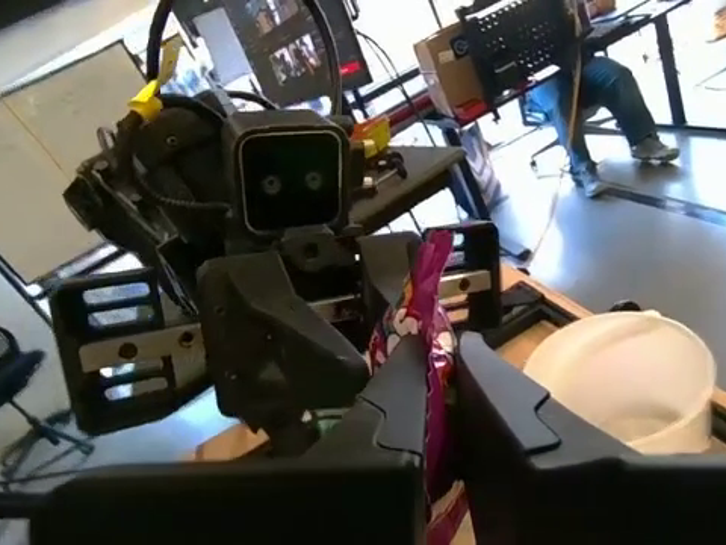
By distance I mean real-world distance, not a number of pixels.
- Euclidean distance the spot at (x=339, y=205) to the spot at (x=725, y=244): 229 centimetres
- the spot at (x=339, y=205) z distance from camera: 23 centimetres
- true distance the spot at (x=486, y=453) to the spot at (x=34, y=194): 345 centimetres
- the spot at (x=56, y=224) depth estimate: 299 centimetres
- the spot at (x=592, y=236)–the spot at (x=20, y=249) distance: 319 centimetres
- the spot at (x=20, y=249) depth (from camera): 295 centimetres
